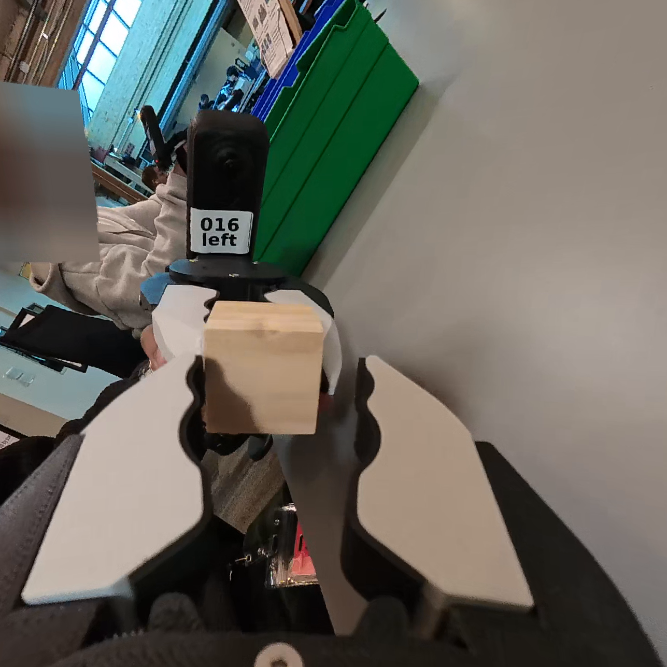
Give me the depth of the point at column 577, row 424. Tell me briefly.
The distance from the camera to the point at column 577, row 424 is 15 centimeters.

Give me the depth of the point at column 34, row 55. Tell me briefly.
The distance from the camera to the point at column 34, row 55 is 479 centimeters.

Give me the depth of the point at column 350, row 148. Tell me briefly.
The distance from the camera to the point at column 350, row 148 is 46 centimeters.

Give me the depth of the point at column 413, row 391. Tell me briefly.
The distance from the camera to the point at column 413, row 391 is 11 centimeters.

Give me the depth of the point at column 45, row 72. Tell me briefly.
The distance from the camera to the point at column 45, row 72 is 494 centimeters.

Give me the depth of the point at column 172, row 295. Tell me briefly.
The distance from the camera to the point at column 172, row 295 is 20 centimeters.

